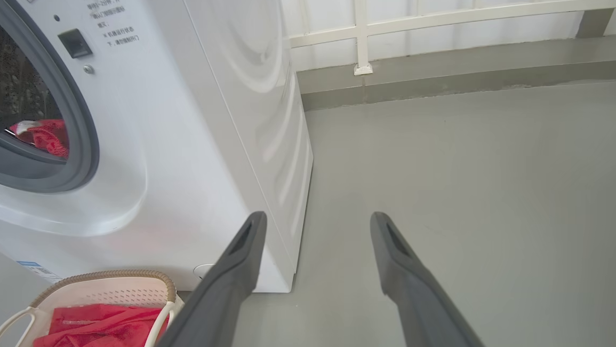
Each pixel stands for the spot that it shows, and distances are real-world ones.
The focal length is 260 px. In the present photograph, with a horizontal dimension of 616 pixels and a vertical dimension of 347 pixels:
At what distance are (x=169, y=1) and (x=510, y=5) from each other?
108.8 centimetres

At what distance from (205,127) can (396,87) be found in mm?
842

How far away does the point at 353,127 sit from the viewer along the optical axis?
2.889ft

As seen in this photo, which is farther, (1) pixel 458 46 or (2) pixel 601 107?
(1) pixel 458 46

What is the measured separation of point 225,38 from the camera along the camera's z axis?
28.3 cm

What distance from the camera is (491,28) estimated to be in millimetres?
981

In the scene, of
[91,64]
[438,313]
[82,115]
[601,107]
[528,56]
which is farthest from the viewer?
[528,56]

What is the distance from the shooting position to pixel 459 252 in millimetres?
482

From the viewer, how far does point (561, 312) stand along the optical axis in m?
0.374

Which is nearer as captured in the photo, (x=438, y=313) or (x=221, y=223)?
(x=438, y=313)

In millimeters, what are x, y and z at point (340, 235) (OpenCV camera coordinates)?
(70, 133, 565)

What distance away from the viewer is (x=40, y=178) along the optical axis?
35.5cm

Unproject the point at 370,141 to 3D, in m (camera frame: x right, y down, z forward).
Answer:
(0.192, -0.098, 0.799)

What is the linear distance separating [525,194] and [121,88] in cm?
71.7

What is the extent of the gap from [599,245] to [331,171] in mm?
552

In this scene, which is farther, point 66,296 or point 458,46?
point 458,46

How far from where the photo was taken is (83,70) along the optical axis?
23.5 cm

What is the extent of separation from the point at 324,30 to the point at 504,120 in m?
0.673

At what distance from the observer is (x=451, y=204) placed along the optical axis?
22.41 inches

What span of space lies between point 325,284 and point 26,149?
54.6 cm

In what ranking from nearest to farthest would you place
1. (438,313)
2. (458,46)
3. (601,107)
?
1. (438,313)
2. (601,107)
3. (458,46)

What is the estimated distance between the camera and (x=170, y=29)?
20.1 centimetres

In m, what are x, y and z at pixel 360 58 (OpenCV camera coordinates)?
(0.196, -0.429, 0.980)
